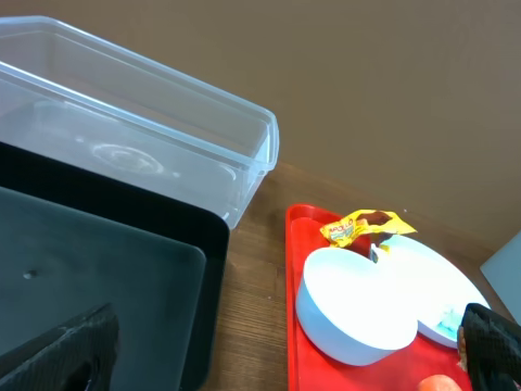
Question: If the yellow wrapper were slid straight up to the top edge of the photo, would it still be in the left half?
Answer: No

Question: Moving the yellow wrapper the greatest distance sideways to touch a side border, which border, left or right, would it touch?
Answer: Left

